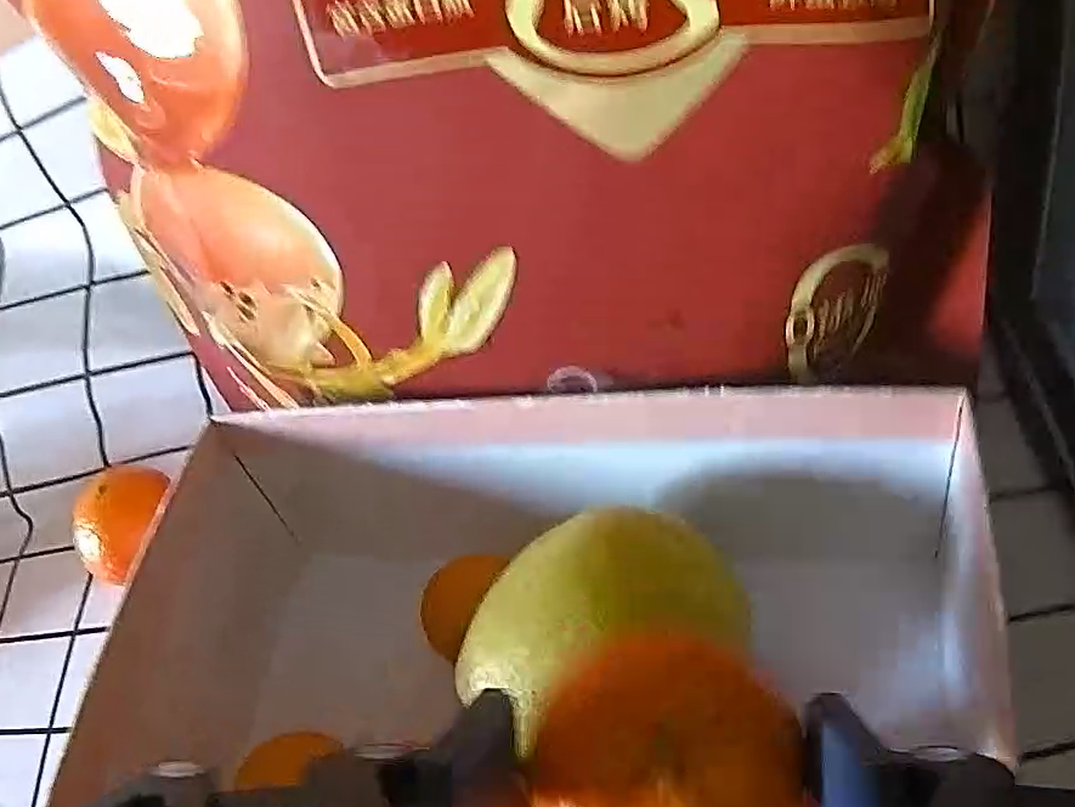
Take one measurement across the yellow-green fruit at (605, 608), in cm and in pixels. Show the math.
Real size ~ 6.4 cm
Endpoints: (455, 680), (721, 554)
Size in the image = sqrt((721 - 455)**2 + (680 - 554)**2) = 294 px
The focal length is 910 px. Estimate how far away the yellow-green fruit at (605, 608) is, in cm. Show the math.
Distance from the camera = focal length * real size / size in the image = 910 * 6.4 / 294 = 19.8 cm
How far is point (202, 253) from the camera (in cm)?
20.1
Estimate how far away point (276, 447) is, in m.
0.220
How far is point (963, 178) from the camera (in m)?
0.170
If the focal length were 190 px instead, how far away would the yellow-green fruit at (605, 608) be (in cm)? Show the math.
Distance from the camera = focal length * real size / size in the image = 190 * 6.4 / 294 = 4.1 cm
